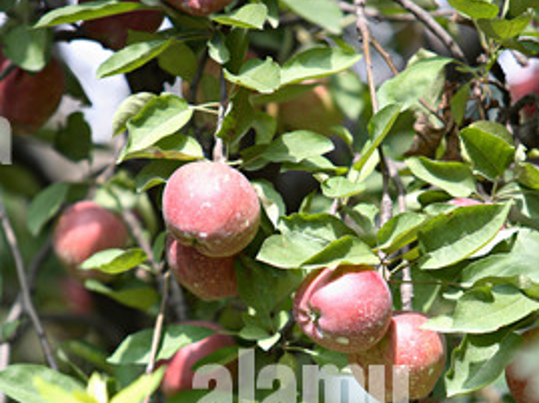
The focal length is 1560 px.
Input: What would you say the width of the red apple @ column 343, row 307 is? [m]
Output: To grasp the red apple @ column 343, row 307, the gripper must open about 0.072 m.
